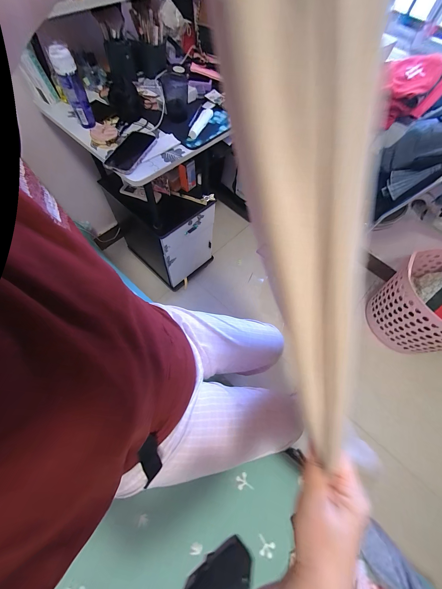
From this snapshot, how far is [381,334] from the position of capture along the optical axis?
1.18m

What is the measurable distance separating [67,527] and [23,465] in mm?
67

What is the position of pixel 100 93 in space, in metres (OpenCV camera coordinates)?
(-0.387, -0.645, 0.749)

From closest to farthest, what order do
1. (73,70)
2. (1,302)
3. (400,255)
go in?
1. (1,302)
2. (73,70)
3. (400,255)

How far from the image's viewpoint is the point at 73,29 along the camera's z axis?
0.66 m

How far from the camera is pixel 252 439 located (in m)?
0.49

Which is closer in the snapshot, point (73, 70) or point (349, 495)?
point (349, 495)

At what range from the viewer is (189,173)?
0.88 m

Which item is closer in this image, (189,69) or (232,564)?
(232,564)

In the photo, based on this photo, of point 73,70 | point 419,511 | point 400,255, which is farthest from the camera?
point 400,255

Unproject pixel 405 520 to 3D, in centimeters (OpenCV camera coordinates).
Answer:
(67.8, 83.2, 86.0)

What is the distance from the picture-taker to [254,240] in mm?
1431

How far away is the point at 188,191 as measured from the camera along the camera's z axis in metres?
0.94

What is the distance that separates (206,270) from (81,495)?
1231 mm

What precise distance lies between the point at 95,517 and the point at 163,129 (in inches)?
33.13

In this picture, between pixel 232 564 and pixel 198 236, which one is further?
pixel 198 236

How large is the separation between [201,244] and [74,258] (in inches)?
36.33

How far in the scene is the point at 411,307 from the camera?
974mm

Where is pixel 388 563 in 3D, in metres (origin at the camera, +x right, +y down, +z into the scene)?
(0.342, 0.550, 0.477)

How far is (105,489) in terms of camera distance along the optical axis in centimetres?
21.0

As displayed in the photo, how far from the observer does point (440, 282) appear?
3.032ft

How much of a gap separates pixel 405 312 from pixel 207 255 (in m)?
0.94

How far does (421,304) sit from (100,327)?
1.16 meters
